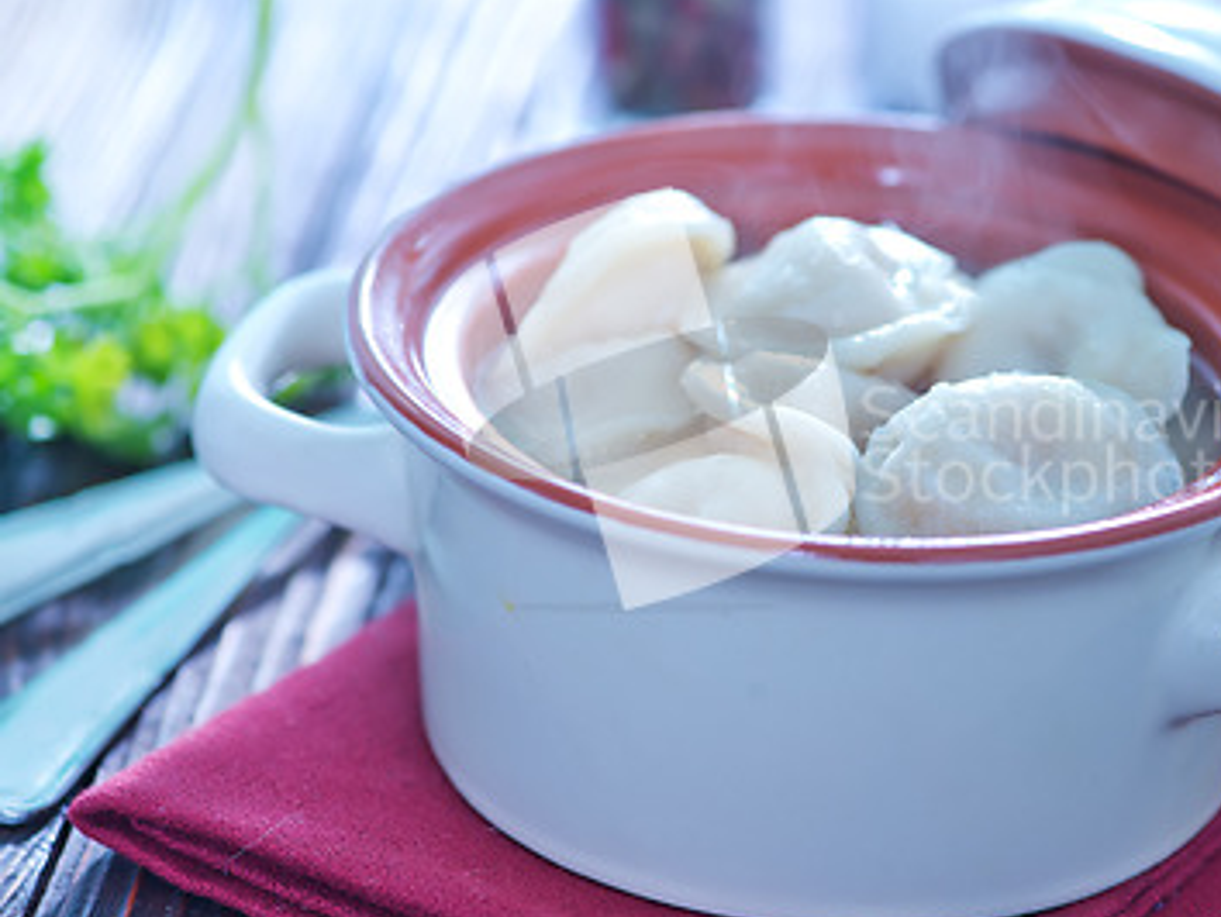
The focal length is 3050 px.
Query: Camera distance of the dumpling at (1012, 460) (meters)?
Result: 0.388 m.
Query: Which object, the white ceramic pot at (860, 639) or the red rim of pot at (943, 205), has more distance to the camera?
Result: The red rim of pot.
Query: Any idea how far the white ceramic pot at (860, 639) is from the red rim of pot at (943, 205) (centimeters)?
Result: 11.6 cm.
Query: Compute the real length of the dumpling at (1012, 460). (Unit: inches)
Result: 1.6 in.
